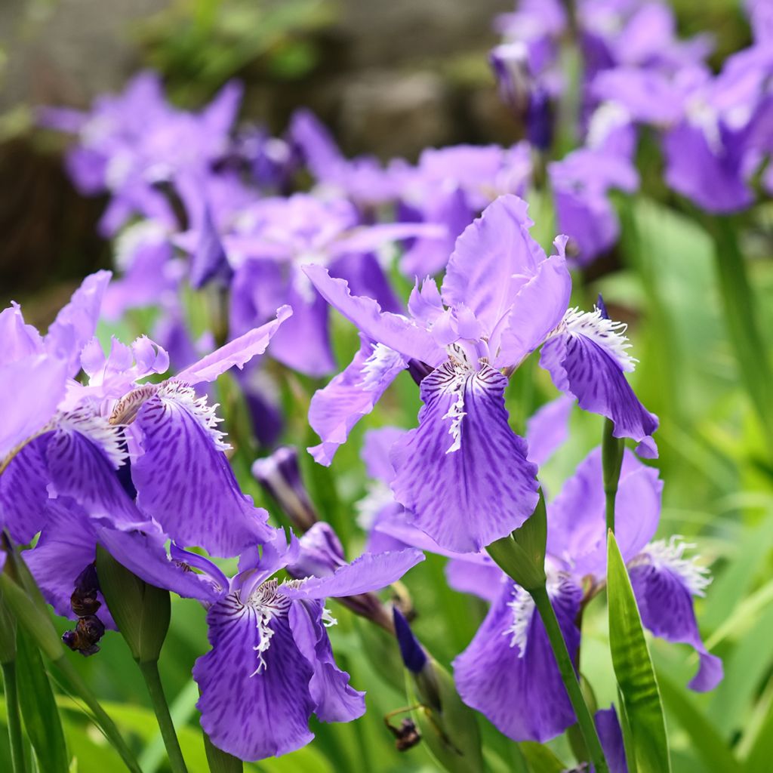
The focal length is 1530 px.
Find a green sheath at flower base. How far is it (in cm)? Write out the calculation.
Pixel: (133, 608)
Opposite edges: (100, 546), (160, 652)
Apparent size = √((160 - 100)² + (652 - 546)²) = 122 px
Physical size ≈ 3.2 cm
Depth = focal length × physical size / apparent size = 1530 × 3.2 / 122 = 40.1 cm
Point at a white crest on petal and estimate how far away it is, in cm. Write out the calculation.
Pixel: (264, 617)
Opposite edges: (258, 673), (269, 580)
Apparent size = √((269 - 258)² + (673 - 580)²) = 94 px
Physical size ≈ 2.5 cm
Depth = focal length × physical size / apparent size = 1530 × 2.5 / 94 = 40.7 cm
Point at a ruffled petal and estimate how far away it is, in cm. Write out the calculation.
Pixel: (463, 462)
Opposite edges: (454, 364), (472, 550)
Apparent size = √((472 - 454)² + (550 - 364)²) = 187 px
Physical size ≈ 4.7 cm
Depth = focal length × physical size / apparent size = 1530 × 4.7 / 187 = 38.5 cm
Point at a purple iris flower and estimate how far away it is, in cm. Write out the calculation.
Pixel: (469, 378)
Opposite edges: (404, 505), (558, 238)
Apparent size = √((558 - 404)² + (505 - 238)²) = 308 px
Physical size ≈ 8.1 cm
Depth = focal length × physical size / apparent size = 1530 × 8.1 / 308 = 40.2 cm
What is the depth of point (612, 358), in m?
0.408
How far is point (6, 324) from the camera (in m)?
0.399
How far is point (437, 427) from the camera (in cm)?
39.1
